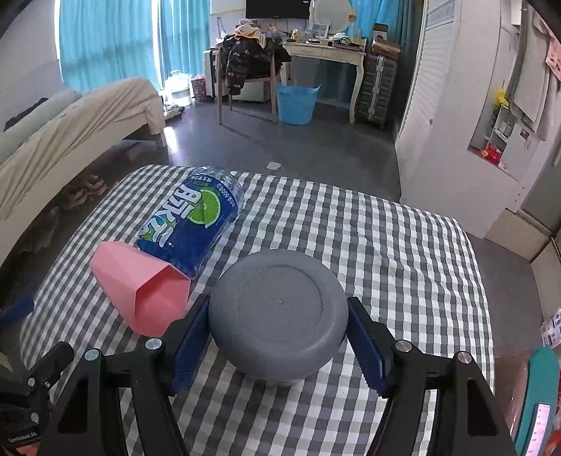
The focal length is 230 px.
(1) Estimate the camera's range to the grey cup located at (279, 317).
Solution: Roughly 9.2cm.
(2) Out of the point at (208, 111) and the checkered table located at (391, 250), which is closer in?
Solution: The checkered table located at (391, 250) is closer.
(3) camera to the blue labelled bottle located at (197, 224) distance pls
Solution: It's about 18.9cm away.
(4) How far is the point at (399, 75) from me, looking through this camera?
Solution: 151.2cm from the camera.
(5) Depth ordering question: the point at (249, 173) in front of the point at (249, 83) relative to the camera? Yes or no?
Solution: yes
